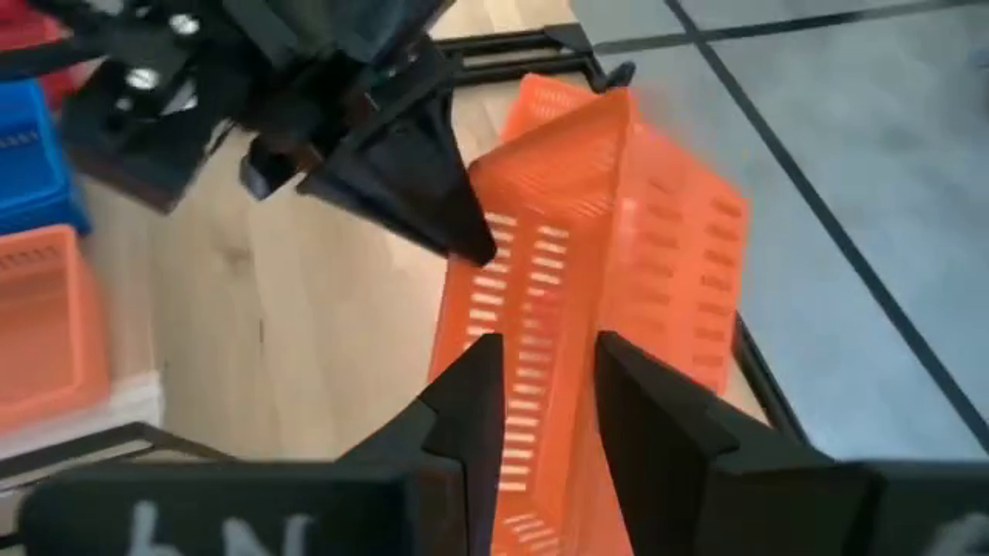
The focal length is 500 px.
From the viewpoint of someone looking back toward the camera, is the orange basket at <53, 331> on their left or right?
Right.
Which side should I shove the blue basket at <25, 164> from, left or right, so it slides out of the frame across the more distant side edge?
Left.
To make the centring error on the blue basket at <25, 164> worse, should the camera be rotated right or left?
Right.
